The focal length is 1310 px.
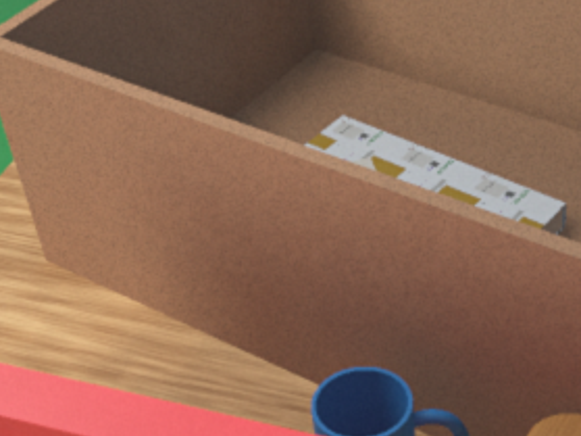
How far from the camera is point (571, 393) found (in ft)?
2.70

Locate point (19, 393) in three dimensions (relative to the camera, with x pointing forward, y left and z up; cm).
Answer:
(40.9, 8.4, -5.5)

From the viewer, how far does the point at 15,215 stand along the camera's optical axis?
1.21 metres

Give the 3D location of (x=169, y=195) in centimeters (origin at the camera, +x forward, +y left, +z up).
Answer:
(98.0, 8.9, 1.7)

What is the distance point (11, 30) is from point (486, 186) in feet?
1.35

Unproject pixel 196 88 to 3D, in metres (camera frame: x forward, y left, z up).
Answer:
(1.237, 0.087, 0.119)

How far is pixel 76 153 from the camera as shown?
102.7 centimetres

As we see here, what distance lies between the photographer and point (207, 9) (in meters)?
1.21

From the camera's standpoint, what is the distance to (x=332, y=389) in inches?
34.17

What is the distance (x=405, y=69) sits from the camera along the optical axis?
4.309 ft

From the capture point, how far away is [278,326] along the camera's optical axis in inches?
39.01

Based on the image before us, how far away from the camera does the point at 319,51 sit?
1.37 metres

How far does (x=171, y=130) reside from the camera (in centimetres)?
93.2
